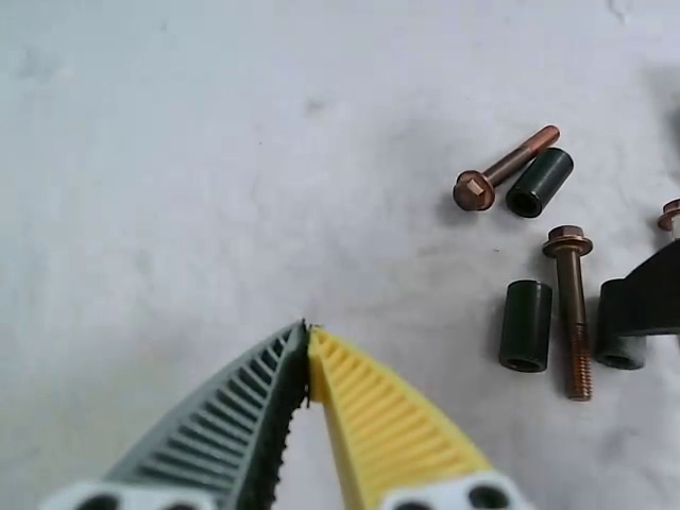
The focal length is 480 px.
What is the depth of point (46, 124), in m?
0.241
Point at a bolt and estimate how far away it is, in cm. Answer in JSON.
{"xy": [505, 170], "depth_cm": 23.2}
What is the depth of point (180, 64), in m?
0.266
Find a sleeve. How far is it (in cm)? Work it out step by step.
Location: (540, 183)
Edges: (515, 214), (564, 151)
Size in the image = sqrt((564 - 515)**2 + (214 - 151)**2) = 80 px
Real size ~ 3.8 cm
Distance = focal length * real size / size in the image = 480 * 3.8 / 80 = 22.8 cm
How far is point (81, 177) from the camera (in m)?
0.227
